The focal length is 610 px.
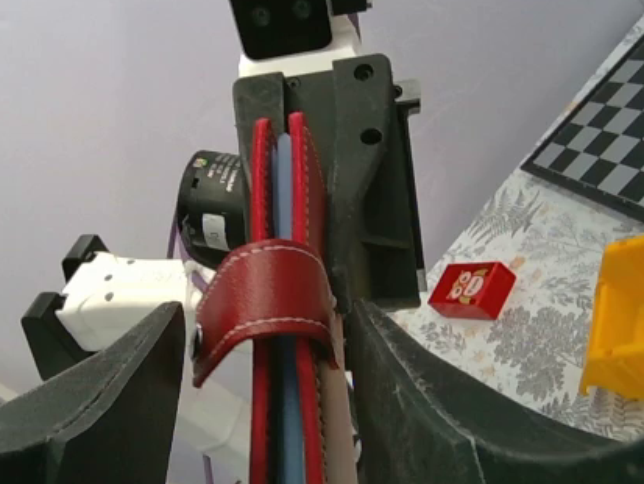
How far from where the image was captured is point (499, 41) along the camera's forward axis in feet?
2.983

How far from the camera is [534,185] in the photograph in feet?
2.824

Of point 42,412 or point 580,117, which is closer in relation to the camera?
point 42,412

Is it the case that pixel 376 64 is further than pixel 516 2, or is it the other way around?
pixel 516 2

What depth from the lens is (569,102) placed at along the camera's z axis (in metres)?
0.933

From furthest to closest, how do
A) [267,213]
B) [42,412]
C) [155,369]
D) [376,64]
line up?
[376,64] → [267,213] → [155,369] → [42,412]

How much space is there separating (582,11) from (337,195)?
2.908 feet

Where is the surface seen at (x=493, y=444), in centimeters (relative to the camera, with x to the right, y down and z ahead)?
(1.8, 2.1, 6.5)

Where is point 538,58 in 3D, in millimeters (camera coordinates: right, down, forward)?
(321, -273, 932)

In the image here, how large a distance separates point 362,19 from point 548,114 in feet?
1.080

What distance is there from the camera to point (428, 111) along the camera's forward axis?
907 millimetres

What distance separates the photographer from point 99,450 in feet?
0.247

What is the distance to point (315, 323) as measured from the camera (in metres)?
0.130

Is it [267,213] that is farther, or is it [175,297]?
[175,297]

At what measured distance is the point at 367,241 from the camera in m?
0.217

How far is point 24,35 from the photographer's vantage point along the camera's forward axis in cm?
74.3

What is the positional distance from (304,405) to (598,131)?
76.8 cm

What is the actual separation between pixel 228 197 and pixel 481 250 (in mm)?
599

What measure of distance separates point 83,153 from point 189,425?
0.428 meters

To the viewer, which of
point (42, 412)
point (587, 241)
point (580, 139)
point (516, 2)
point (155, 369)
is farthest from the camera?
point (516, 2)

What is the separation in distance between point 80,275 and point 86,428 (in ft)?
1.364

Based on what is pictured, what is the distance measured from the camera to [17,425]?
0.070m

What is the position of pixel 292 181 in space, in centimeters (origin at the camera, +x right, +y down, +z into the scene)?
(-0.8, -1.5, 15.1)
